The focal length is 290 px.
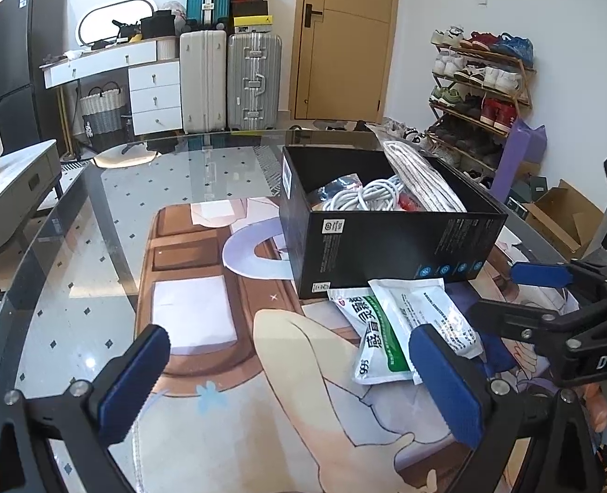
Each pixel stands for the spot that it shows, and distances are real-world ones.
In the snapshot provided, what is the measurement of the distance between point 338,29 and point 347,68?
38.3 centimetres

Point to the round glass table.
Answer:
[74,278]

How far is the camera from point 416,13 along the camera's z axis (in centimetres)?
166.5

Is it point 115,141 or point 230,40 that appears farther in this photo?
point 115,141

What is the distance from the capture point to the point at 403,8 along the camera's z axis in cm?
178.0

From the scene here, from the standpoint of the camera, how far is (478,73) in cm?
116.4

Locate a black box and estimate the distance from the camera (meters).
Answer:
(390, 241), 0.185 meters

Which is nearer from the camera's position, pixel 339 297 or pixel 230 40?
pixel 339 297

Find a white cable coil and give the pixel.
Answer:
(362, 199)

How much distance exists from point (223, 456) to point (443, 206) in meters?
0.233

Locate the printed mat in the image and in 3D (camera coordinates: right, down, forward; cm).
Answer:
(209, 353), at (-5.8, 6.6, 16.1)

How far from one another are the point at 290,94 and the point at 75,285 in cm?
240.8

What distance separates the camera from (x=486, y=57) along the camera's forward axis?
1.114m

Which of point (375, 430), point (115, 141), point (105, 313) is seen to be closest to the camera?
point (375, 430)

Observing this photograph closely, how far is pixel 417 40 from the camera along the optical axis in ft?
5.902

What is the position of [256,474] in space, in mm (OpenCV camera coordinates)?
(-22, 113, 107)

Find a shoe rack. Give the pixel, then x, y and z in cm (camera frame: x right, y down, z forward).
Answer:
(478, 88), at (99.6, -87.9, 120.0)

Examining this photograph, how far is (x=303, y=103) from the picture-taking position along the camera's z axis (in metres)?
2.277

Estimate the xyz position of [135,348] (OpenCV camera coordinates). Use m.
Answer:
(-0.056, 0.035, 0.080)

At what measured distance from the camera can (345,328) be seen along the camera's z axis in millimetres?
189

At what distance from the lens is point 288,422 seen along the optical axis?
0.438ft

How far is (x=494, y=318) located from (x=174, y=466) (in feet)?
0.602
